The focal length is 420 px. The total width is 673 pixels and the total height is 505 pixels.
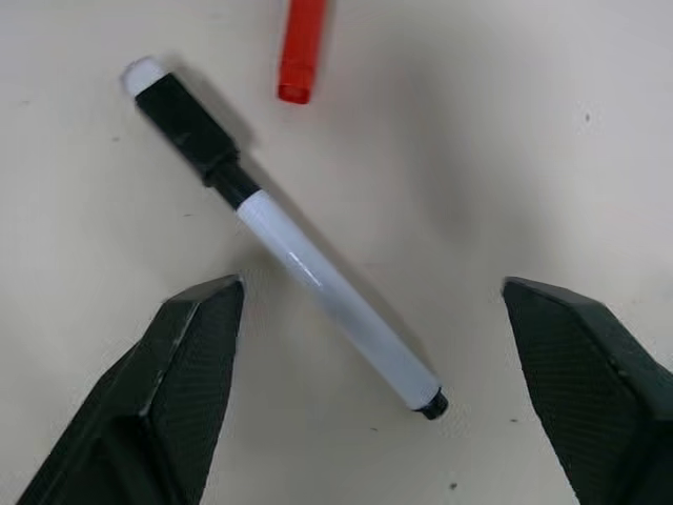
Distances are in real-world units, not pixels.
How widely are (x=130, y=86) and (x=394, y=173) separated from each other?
0.077 meters

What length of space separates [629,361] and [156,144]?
0.392 feet

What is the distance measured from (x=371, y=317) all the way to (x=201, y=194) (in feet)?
0.193

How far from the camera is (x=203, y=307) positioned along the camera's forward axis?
0.246 ft

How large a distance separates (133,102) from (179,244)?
0.140 ft

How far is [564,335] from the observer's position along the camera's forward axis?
0.076 metres

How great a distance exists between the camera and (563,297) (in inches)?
3.18

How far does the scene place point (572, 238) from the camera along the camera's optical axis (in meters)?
0.129

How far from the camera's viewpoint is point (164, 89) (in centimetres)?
10.7

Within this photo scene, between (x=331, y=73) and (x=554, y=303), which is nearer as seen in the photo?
(x=554, y=303)

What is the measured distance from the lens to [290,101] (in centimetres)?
12.0

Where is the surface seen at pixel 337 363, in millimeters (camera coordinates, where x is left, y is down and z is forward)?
(0, 32, 118)

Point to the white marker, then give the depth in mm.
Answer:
(317, 279), 110 mm

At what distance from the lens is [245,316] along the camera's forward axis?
114 millimetres

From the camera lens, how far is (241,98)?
0.402 ft

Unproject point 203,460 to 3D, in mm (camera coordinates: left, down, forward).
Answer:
(23, 36, 72)

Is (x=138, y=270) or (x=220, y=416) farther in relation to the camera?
(x=138, y=270)
